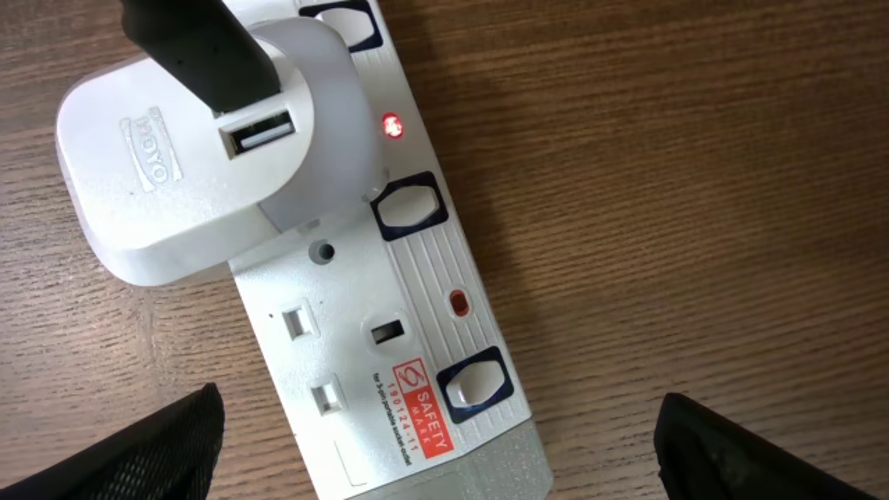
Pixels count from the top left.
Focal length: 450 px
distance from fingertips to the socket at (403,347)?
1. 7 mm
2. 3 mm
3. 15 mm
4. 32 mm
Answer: 4
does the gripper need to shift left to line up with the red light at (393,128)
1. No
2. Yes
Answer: 2
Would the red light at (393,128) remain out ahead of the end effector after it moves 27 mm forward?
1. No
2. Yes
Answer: 2
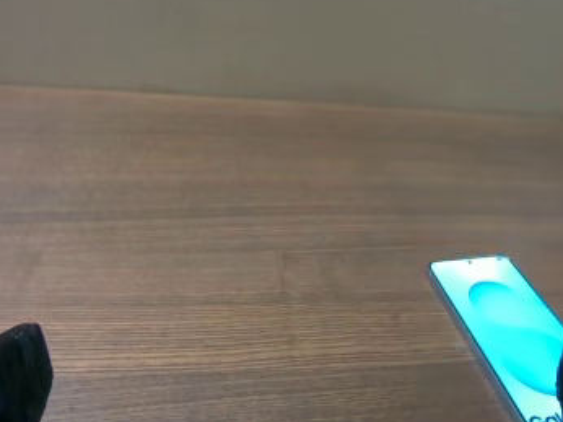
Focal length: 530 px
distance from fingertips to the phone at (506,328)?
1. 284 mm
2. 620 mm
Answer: 1
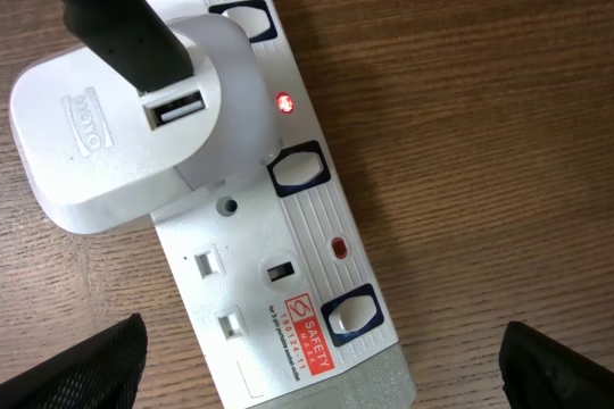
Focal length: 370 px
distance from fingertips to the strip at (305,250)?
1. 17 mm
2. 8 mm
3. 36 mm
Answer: 3
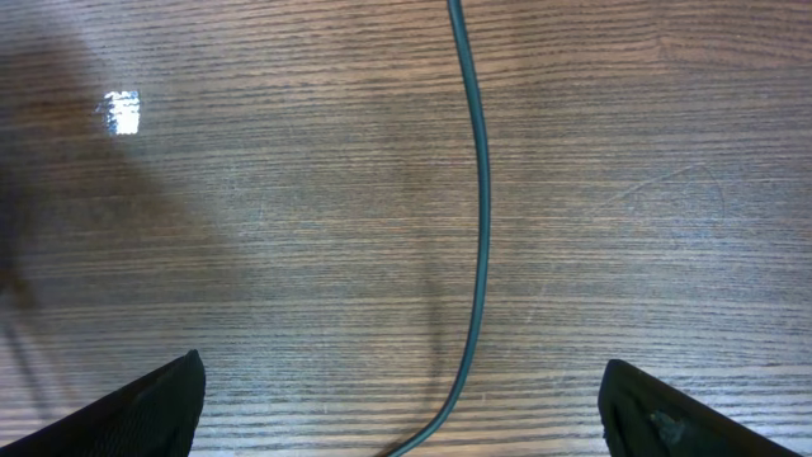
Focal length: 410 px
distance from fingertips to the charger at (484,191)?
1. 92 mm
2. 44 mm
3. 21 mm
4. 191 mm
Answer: 1
